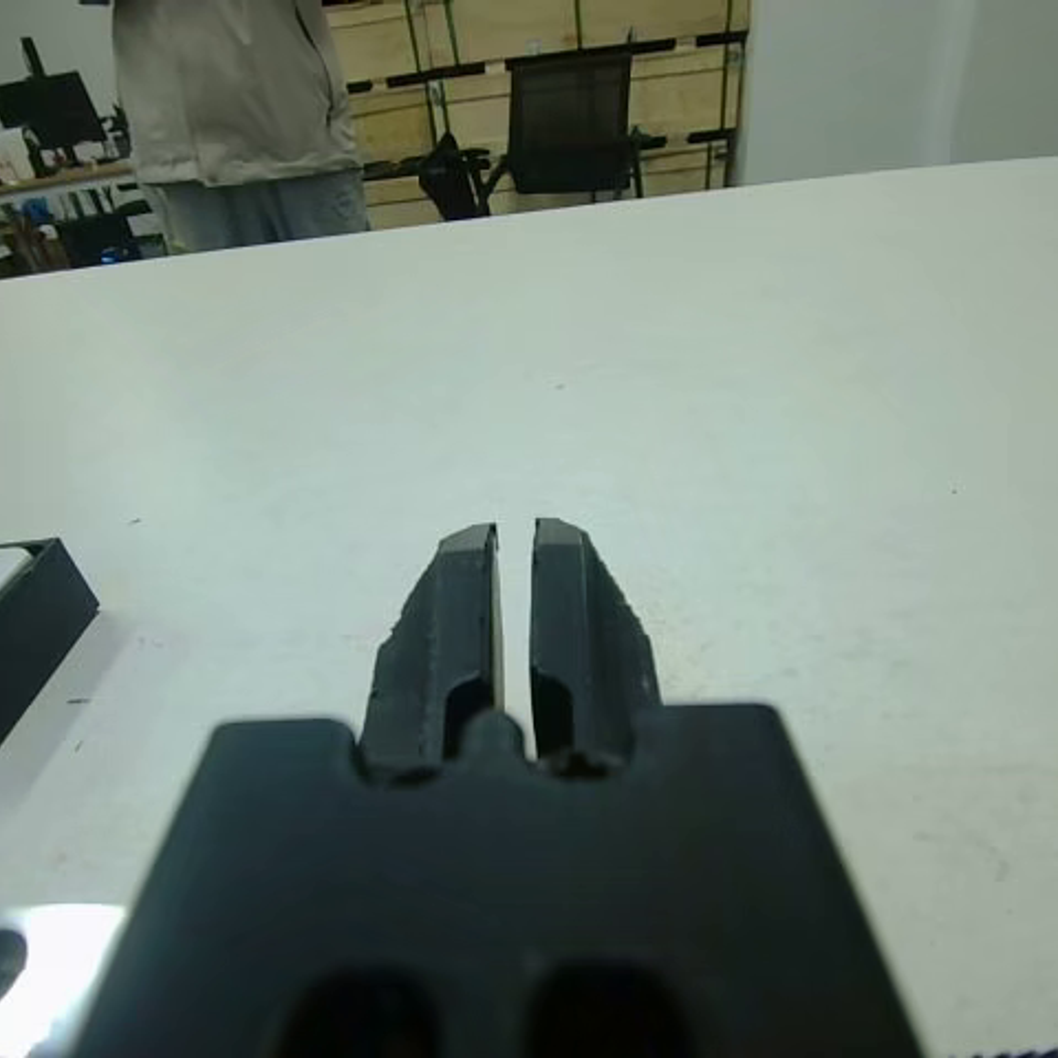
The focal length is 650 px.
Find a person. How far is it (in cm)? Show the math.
Location: (214, 100)
Edges: (129, 130), (347, 103)
Size in pixels = √((347 − 129)² + (130 − 103)²) = 220 px
Real size ≈ 39.0 cm
Distance = focal length × real size / size in pixels = 650 × 39.0 / 220 = 115.2 cm
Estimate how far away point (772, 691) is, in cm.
12.0
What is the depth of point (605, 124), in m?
2.12
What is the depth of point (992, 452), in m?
0.18
